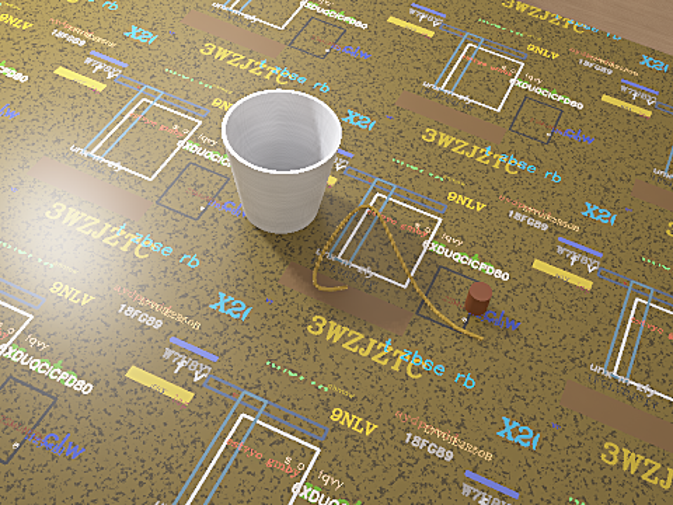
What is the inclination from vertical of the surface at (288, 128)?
9°
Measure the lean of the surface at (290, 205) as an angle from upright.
9°
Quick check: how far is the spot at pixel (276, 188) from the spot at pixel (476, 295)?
173 mm
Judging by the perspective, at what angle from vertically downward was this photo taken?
37°
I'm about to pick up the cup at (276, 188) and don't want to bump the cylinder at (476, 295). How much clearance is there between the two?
140 mm
